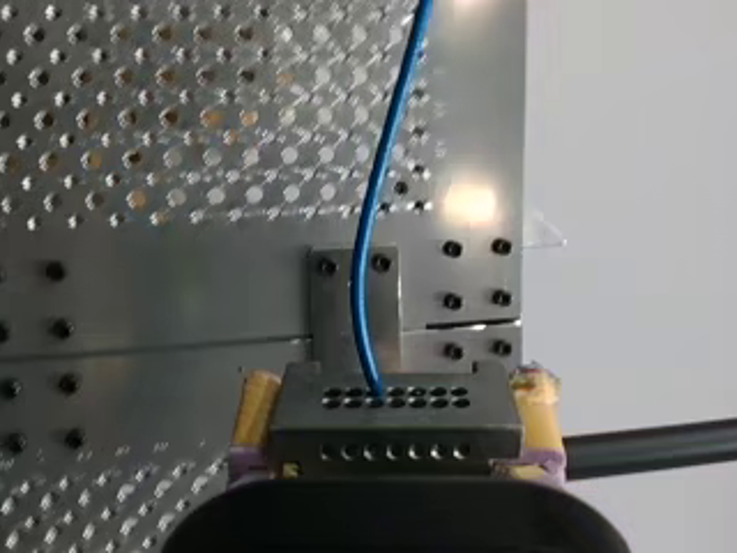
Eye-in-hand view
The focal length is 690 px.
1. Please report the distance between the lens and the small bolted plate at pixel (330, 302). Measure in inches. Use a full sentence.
Relative to the camera, the small bolted plate at pixel (330, 302) sits at a depth of 15.2 inches.
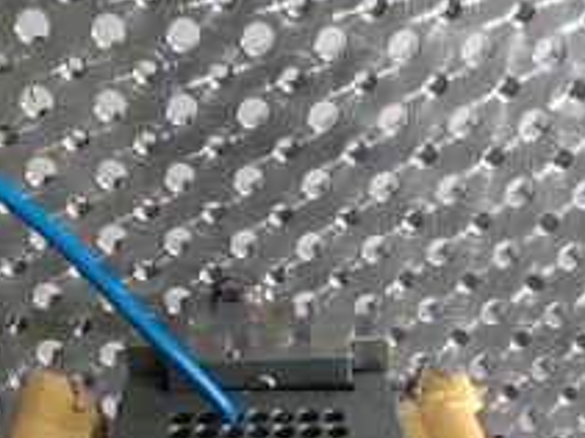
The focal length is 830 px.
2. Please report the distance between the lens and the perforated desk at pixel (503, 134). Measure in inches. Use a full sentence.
Relative to the camera, the perforated desk at pixel (503, 134) sits at a depth of 10.1 inches.
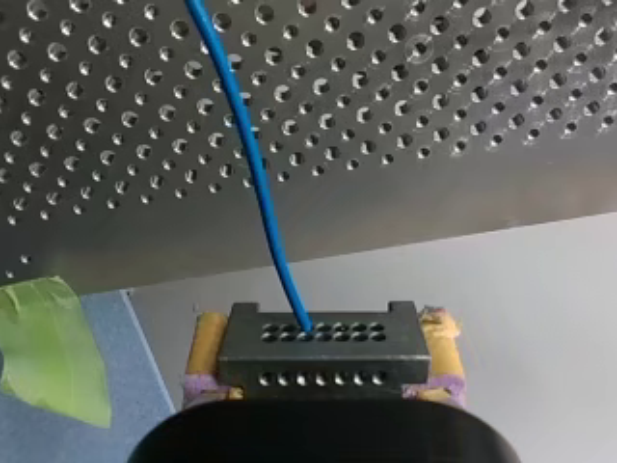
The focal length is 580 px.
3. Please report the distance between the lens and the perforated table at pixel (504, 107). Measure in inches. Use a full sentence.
Relative to the camera, the perforated table at pixel (504, 107) sits at a depth of 12.0 inches.
